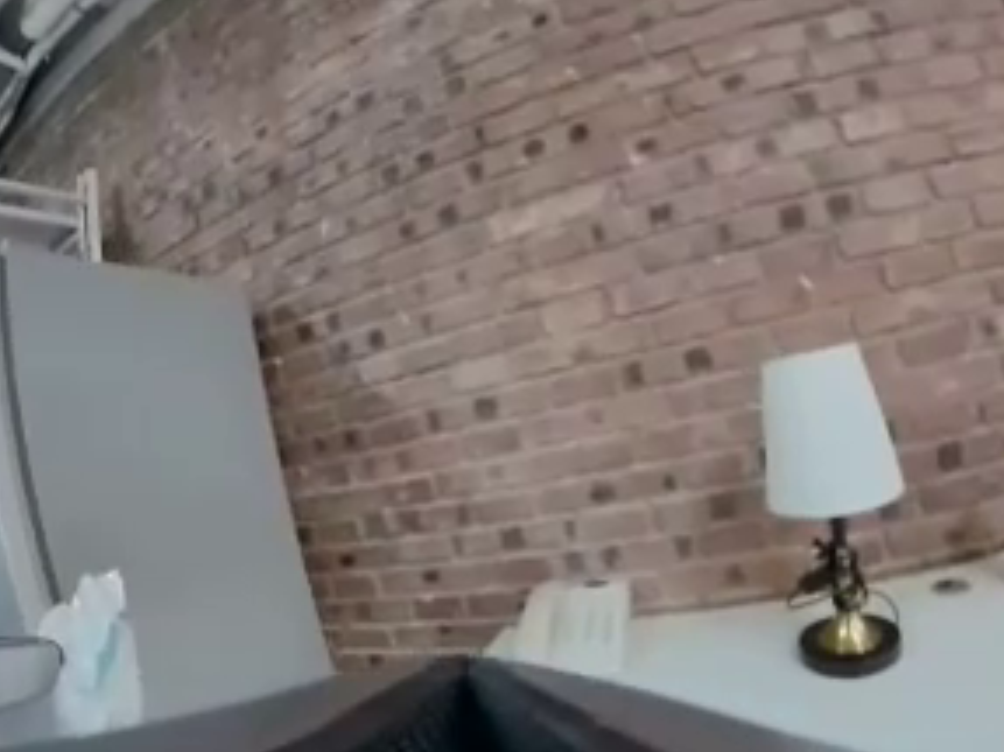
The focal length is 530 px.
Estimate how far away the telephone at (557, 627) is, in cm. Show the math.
Physical size ≈ 16.3 cm
Opposite edges: (515, 627), (624, 627)
Size in the image = 624 - 515 = 109 px
Distance from the camera = focal length · physical size / size in the image = 530 · 16.3 / 109 = 79.3 cm
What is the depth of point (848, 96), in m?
0.679
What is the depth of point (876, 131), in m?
0.669
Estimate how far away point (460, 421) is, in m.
0.939
